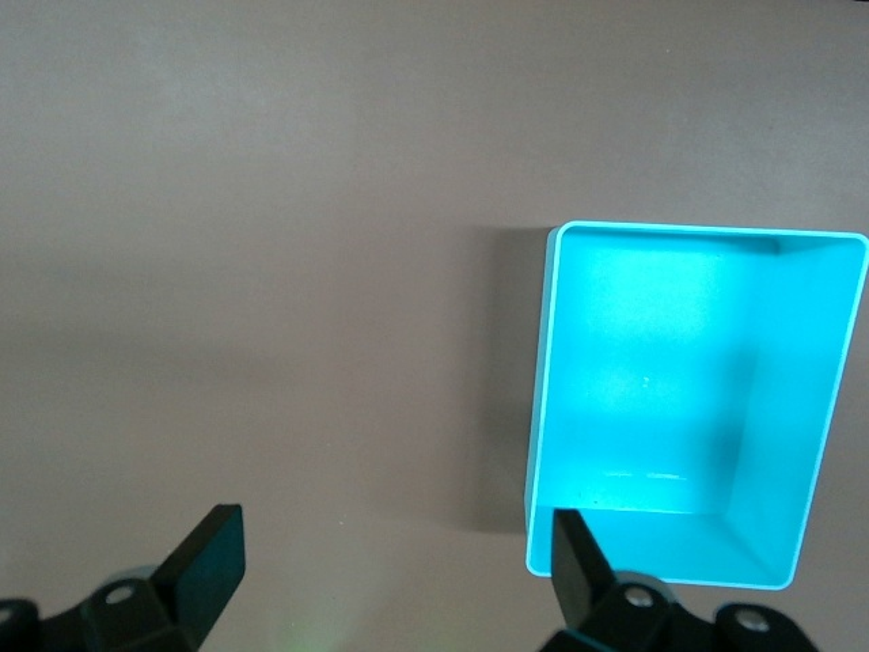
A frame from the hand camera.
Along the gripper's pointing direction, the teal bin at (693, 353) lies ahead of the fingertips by thirty-six centimetres.
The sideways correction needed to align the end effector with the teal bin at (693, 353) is twenty-seven centimetres to the right.
